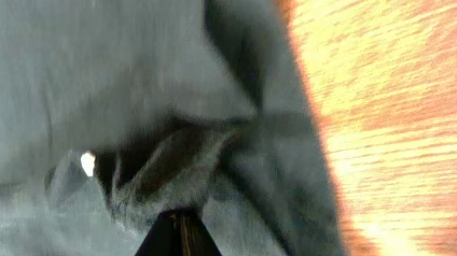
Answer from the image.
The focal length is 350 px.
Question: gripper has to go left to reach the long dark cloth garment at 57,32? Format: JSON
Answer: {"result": true}

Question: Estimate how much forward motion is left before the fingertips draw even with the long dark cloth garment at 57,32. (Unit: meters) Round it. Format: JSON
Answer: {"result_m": 0.06}

